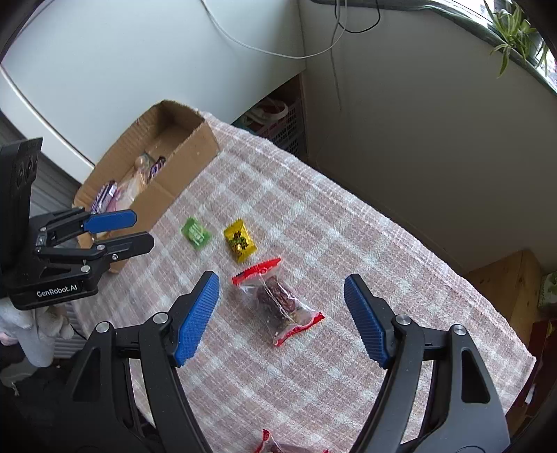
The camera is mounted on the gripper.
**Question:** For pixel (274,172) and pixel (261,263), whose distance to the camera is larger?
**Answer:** pixel (274,172)

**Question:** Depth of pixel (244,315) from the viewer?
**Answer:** 209 mm

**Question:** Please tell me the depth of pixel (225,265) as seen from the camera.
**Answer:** 233 mm

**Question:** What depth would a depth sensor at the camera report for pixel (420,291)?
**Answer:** 186 mm

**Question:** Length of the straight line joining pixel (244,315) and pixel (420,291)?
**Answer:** 191 mm

